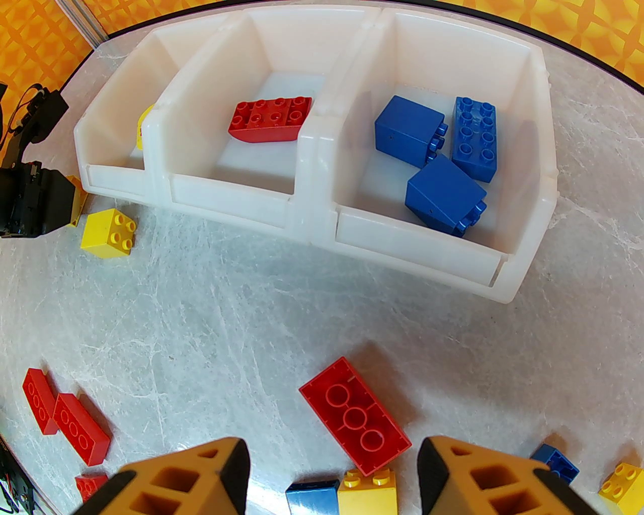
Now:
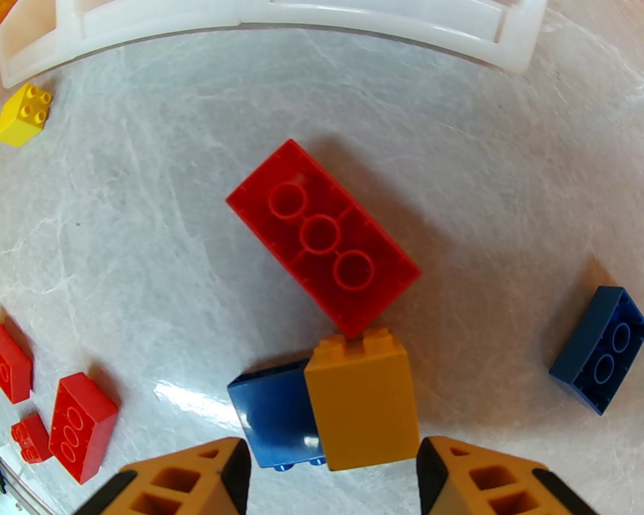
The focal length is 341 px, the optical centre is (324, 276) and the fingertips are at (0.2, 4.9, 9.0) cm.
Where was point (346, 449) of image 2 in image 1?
out of view
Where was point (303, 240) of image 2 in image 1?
[344, 420]
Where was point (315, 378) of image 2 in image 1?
[343, 496]
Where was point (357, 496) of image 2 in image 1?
out of view
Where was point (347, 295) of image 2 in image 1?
[366, 453]
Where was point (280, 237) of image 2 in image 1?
[331, 416]
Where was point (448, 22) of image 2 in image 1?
[458, 271]
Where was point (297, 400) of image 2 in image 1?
[329, 504]
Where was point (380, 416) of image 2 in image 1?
out of view
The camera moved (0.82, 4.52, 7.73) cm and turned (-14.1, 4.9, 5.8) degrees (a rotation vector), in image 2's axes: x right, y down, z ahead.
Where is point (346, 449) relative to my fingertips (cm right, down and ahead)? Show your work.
Match in image 1: out of view, so can't triangulate
Depth ≈ 9.9 cm
Right of the camera ≈ 0.7 cm
Down from the camera ≈ 5.6 cm
Offset = (right, down, depth) − fingertips = (0.7, 5.6, 9.9) − (0.2, 4.9, 9.0) = (0.5, 0.7, 0.9) cm
Would closing now pinch that exact spot? maybe
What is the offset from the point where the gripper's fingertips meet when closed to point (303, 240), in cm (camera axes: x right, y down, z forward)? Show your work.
Match in image 1: (344, 420)
Lens distortion: too large to triangulate
Depth ≈ 10.9 cm
Right of the camera = (x − centre x) × depth / focal length = (303 − 324) × 10.9 / 341 = -0.7 cm
Down from the camera = (y − centre y) × depth / focal length = (240 − 276) × 10.9 / 341 = -1.2 cm
Offset = (right, down, depth) − fingertips = (-0.7, -1.2, 10.9) − (0.2, 4.9, 9.0) = (-0.9, -6.1, 1.9) cm
Would closing now pinch that exact spot? no
